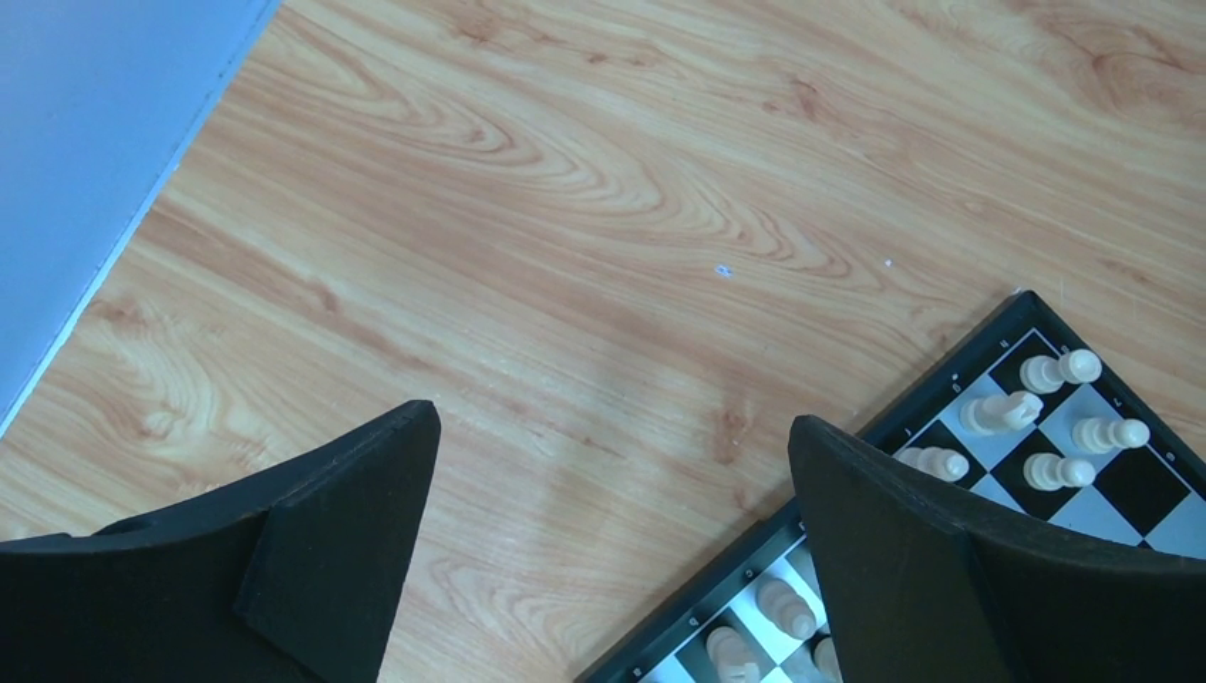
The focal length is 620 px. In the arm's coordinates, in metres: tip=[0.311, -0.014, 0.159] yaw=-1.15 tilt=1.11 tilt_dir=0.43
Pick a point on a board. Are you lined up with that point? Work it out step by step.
Board: pixel (1141, 505)
Where the gripper would land if lowered vertically: (615, 459)
Gap right in the picture ≈ 0.231 m
Gap up in the picture ≈ -0.017 m
Picture right, in the arm's axes = (cos(yaw), sin(yaw)) = (cos(-1.15), sin(-1.15)) = (0.408, -0.913)
Picture up, in the arm's axes = (-sin(yaw), cos(yaw)) = (0.913, 0.408)
Move = gap right × picture right + gap up × picture up = 0.231 × (0.408, -0.913) + (-0.017) × (0.913, 0.408) = (0.079, -0.218) m
Goal = tip + move = (0.311, -0.014) + (0.079, -0.218) = (0.390, -0.232) m
Length of the move = √(0.079² + (-0.218)²) = 0.232 m
Lined up (within 0.02 m)? 0.232 ≥ 0.02, so no
